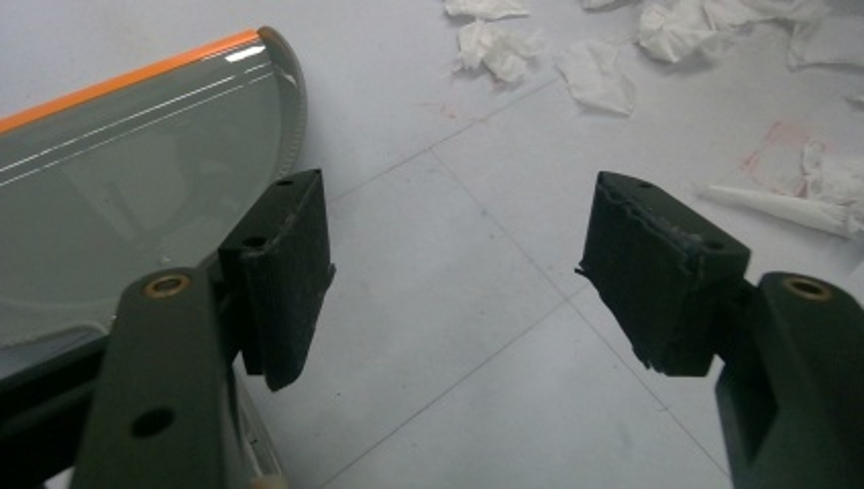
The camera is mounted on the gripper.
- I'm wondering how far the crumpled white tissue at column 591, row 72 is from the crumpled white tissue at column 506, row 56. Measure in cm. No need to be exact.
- Approximately 5 cm.
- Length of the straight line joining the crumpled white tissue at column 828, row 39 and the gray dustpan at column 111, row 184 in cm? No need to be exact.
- Approximately 37 cm.
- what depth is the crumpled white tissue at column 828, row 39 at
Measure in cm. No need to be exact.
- Approximately 24 cm.
